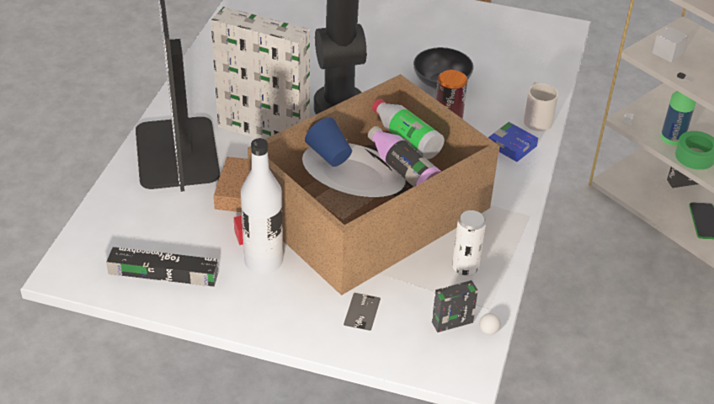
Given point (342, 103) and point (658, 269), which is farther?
point (658, 269)

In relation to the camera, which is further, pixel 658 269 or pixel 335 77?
pixel 658 269

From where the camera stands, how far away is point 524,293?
309.4 cm

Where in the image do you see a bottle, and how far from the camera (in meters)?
(409, 128), 2.274 meters

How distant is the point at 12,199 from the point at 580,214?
167.2 centimetres

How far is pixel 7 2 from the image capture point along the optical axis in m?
4.054

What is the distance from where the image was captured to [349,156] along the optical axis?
2.265 meters

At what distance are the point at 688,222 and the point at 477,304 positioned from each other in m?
1.361

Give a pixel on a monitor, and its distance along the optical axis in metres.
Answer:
[161, 132], 2.490 metres

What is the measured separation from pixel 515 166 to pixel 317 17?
2.345ft

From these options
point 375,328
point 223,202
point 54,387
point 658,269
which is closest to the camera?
point 375,328

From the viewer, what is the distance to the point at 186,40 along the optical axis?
3914mm

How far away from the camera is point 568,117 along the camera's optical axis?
3.667 m

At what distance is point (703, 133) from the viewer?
314.6 cm

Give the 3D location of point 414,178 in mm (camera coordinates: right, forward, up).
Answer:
(113, 2215, 46)

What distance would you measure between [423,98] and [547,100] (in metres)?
0.361

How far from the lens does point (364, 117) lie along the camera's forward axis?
7.827 ft

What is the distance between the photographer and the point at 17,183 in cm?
335.6

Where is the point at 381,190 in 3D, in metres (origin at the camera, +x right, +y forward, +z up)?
(0.049, 2.212, 0.022)
